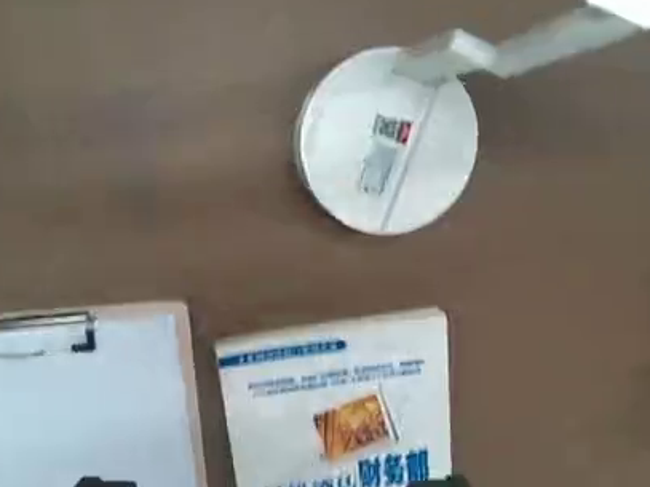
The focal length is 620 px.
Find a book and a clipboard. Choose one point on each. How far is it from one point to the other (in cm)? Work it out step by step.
Book: at (339, 465), depth: about 47.7 cm
Clipboard: at (39, 465), depth: about 44.5 cm
Gap across the image: about 21.9 cm
Depth gap = 47.7 - 44.5 = 3.2 cm
Total distance = sqrt(gap across the image^2 + depth gap^2) = sqrt(21.9^2 + 3.2^2) = 22.1 cm
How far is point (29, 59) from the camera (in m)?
0.377
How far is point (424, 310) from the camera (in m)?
0.460
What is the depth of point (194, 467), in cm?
46.5
